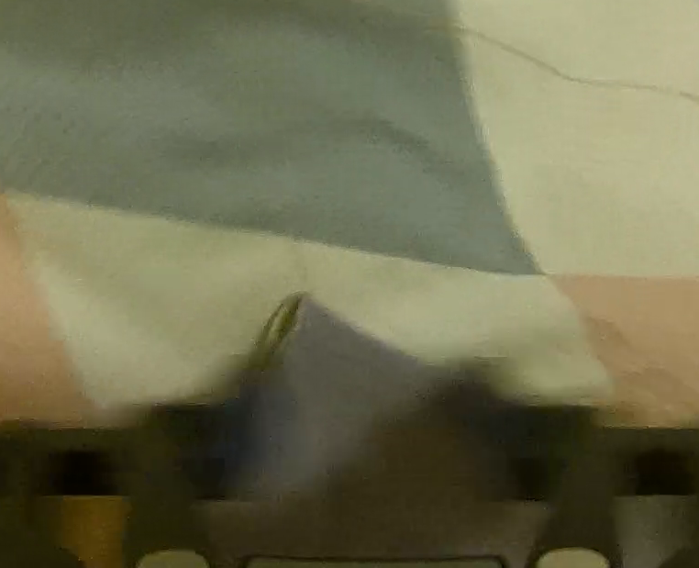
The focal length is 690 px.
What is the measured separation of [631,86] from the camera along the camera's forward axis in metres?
0.18

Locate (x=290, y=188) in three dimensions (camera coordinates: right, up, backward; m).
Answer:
(-0.014, 0.022, -0.158)

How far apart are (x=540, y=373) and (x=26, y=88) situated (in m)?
0.14

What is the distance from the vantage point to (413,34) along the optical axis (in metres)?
0.16

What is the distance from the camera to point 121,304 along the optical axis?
0.15m

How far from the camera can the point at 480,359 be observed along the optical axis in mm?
158

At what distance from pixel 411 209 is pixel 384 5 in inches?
2.05

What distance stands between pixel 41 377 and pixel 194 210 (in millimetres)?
52

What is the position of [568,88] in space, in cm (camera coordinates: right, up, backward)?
(6.1, 5.3, -17.8)

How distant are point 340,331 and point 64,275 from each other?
0.06 m

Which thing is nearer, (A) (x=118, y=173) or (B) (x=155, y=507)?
(B) (x=155, y=507)

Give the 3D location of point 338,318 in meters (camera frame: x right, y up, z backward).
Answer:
(-0.002, -0.008, -0.149)

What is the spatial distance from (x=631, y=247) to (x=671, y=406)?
0.146ft

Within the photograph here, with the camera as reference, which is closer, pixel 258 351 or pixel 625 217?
pixel 258 351

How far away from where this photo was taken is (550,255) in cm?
16.8

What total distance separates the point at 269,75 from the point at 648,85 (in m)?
0.11

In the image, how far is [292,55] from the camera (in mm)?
157

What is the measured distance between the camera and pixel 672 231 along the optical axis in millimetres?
176

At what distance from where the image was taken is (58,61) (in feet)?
0.47

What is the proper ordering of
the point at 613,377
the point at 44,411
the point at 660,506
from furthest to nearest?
the point at 613,377
the point at 44,411
the point at 660,506

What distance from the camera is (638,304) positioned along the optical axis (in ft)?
0.55

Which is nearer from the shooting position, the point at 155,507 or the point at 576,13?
the point at 155,507

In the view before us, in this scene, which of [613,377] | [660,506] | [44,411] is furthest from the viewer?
[613,377]
